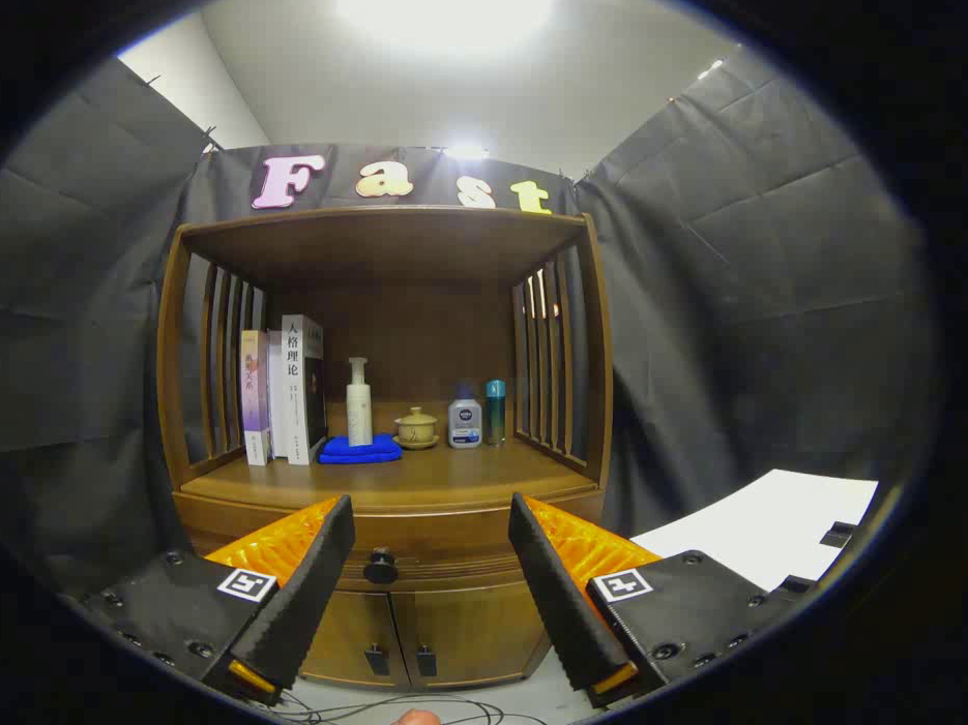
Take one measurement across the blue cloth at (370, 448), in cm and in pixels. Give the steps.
Real size: about 12.7 cm
Edges: (321, 452), (399, 446)
Size in the image = sqrt((399 - 321)^2 + (452 - 446)^2) = 78 px
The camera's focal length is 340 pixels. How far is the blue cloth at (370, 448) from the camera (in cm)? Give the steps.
Distance from the camera = focal length * real size / size in the image = 340 * 12.7 / 78 = 55.4 cm
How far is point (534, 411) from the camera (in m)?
0.591
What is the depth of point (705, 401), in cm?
79.0
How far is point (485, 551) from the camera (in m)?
0.335
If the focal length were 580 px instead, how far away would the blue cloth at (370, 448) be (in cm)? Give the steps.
Distance from the camera = focal length * real size / size in the image = 580 * 12.7 / 78 = 94.4 cm
